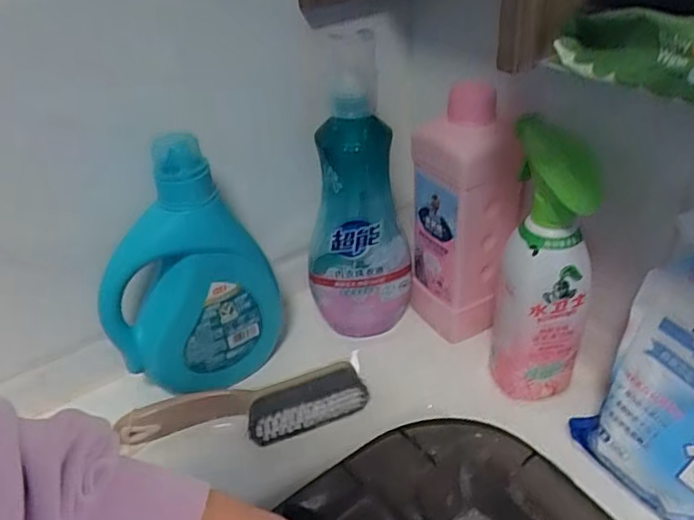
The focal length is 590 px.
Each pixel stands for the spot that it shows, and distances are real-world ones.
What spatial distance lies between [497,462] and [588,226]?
0.200m

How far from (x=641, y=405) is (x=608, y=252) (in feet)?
0.381

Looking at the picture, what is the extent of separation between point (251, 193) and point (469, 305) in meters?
0.469

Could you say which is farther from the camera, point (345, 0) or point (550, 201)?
point (345, 0)

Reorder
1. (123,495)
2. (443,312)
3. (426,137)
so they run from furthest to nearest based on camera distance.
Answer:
(443,312), (426,137), (123,495)

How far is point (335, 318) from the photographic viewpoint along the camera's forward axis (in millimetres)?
604

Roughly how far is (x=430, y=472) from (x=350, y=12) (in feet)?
1.390

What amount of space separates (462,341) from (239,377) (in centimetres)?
22.4

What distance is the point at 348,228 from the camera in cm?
53.9

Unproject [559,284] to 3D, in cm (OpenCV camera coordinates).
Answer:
(16.5, 1.9, 45.6)

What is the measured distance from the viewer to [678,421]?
0.411 m

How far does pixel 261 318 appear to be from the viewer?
1.787 ft

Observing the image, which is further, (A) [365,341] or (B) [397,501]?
(A) [365,341]

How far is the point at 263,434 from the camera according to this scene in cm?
49.8

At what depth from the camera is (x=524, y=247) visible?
0.460m

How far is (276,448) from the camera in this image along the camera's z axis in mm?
510

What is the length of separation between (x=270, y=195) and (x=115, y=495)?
75.0cm

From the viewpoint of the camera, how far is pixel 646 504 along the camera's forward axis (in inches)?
16.83

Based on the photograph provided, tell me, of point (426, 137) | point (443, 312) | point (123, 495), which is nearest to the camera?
point (123, 495)

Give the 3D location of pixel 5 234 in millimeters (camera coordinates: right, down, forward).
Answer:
(-276, -21, 475)

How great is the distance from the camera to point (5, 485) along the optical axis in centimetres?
21.2

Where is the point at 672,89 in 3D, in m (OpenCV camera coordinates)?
(0.140, -0.074, 0.253)

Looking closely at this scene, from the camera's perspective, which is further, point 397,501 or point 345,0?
point 345,0
